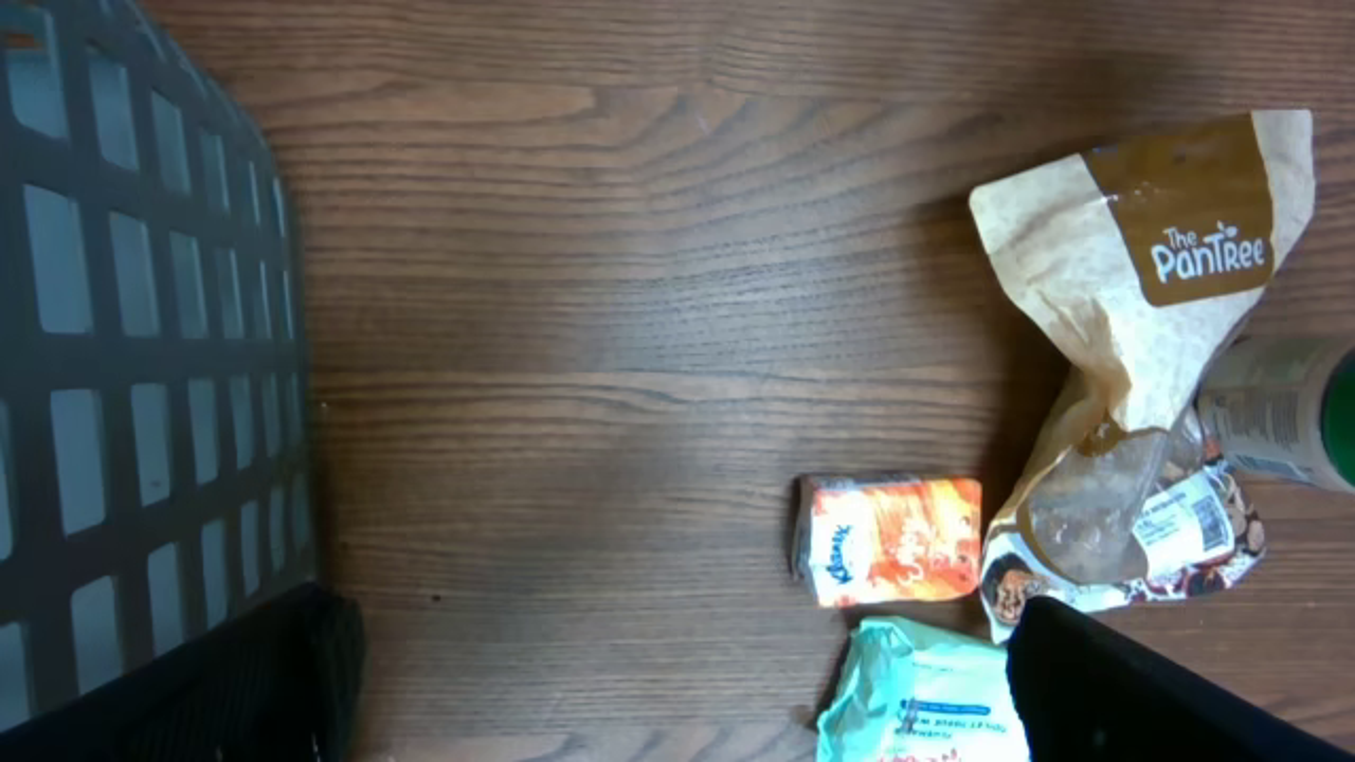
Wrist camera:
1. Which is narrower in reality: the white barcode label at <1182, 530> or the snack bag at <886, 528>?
The white barcode label.
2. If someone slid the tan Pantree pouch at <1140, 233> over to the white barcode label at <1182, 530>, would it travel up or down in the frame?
Down.
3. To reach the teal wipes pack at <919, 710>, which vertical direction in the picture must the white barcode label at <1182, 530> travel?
Down.
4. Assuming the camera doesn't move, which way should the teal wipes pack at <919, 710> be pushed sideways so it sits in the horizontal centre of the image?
Left.
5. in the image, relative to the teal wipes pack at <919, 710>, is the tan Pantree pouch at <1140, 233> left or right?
Right.
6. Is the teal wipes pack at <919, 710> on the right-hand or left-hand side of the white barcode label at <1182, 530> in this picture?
Left.
